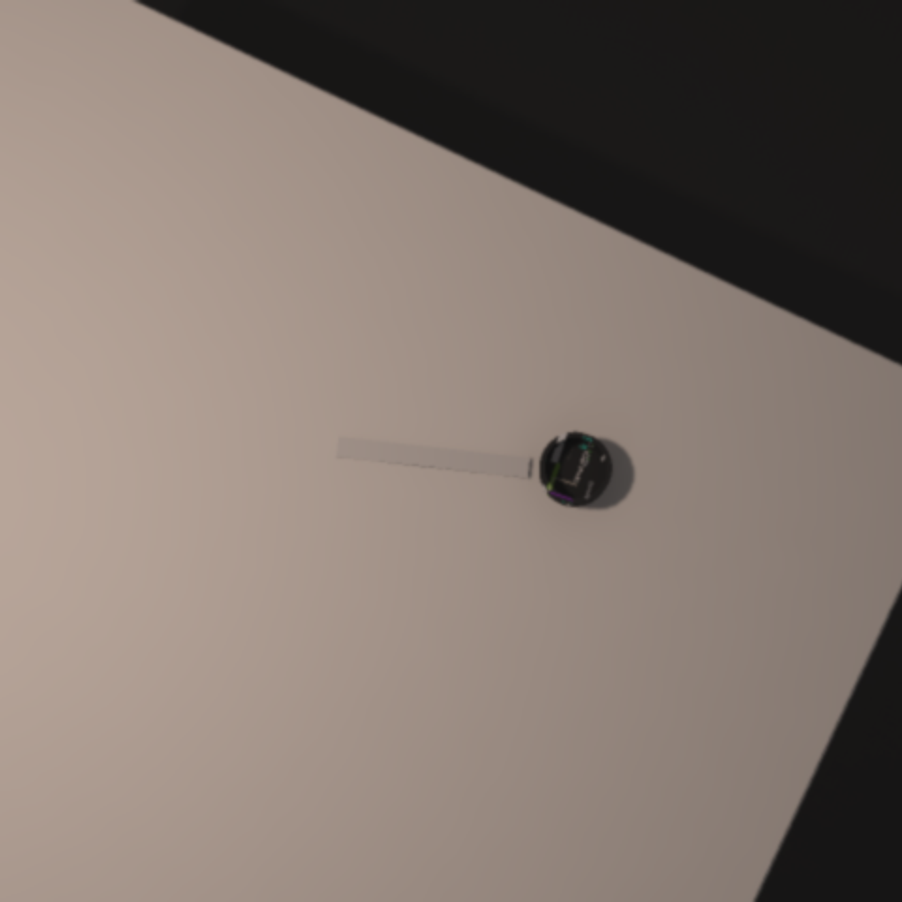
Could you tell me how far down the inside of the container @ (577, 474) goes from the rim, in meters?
Approx. 0.017 m
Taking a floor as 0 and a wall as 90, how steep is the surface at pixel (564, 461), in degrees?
Approx. 0°
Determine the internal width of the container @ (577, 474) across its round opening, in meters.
Approx. 0.043 m
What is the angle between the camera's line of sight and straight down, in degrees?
Approx. 11°
